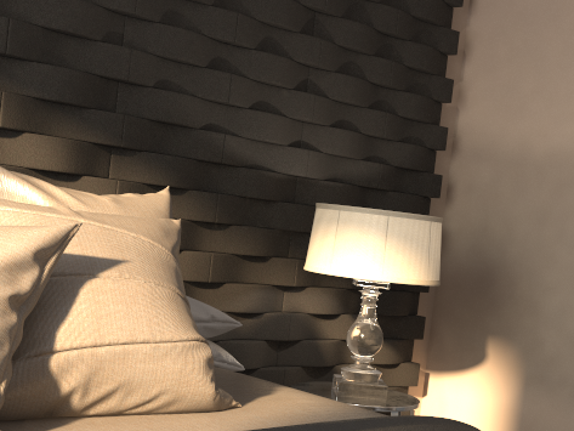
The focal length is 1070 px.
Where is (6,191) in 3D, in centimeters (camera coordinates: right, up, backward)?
(-62, 5, -249)

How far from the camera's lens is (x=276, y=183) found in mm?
3789

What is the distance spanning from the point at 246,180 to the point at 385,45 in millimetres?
896

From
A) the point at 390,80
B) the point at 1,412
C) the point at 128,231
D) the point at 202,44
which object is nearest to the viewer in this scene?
the point at 1,412

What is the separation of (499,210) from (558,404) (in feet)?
2.78

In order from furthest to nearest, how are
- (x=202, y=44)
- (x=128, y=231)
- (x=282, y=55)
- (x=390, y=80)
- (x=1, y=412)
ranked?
(x=390, y=80), (x=282, y=55), (x=202, y=44), (x=128, y=231), (x=1, y=412)

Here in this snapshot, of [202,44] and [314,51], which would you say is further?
[314,51]

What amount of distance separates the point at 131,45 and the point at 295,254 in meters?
1.00

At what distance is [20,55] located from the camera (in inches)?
121

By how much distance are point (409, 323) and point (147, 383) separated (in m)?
2.41

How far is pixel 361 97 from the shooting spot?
4056 millimetres

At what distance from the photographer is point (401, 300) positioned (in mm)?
4313

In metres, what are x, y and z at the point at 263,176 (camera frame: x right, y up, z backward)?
(-0.08, 0.13, -3.73)

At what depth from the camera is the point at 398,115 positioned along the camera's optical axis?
4.26 meters

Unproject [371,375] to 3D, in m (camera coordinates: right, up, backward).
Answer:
(0.28, -0.54, -3.55)

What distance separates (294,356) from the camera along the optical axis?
13.0 ft

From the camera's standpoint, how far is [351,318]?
4.13 m

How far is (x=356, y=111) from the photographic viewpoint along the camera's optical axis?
161 inches

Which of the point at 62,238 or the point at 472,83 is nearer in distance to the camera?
the point at 62,238

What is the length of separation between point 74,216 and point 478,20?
9.10 ft

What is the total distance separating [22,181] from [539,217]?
2384 mm

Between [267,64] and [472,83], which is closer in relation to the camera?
[267,64]

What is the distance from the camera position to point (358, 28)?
4.01 m
